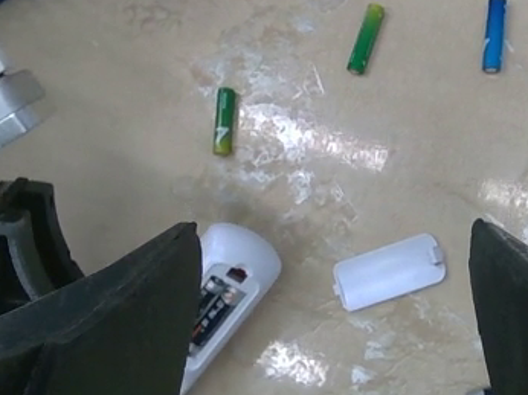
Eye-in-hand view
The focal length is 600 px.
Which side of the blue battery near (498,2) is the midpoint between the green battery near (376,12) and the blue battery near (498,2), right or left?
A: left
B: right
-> A
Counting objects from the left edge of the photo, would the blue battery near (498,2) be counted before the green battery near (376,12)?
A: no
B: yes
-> A
